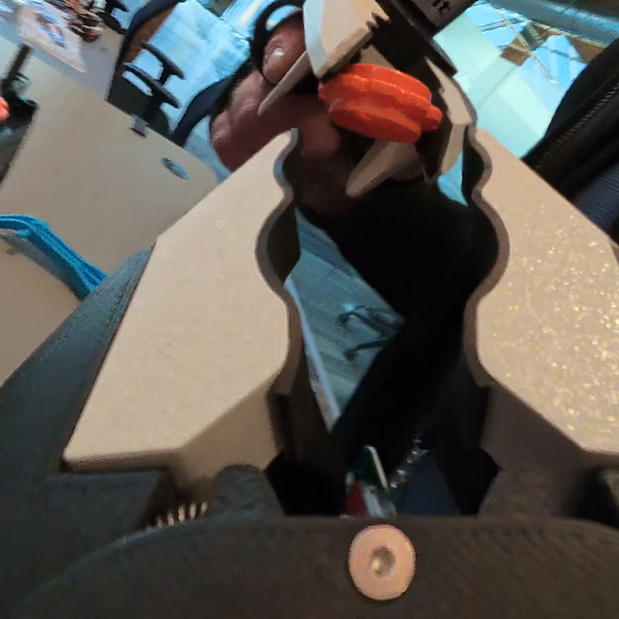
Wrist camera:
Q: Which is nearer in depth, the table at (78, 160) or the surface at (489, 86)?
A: the table at (78, 160)
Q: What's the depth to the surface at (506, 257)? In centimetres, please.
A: ~8.7 cm
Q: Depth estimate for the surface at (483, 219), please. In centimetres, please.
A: ~9.6 cm
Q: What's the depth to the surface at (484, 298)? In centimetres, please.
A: ~8.1 cm
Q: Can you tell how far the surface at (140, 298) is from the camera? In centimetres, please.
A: ~8.9 cm
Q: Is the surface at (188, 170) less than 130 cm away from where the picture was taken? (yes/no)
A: yes
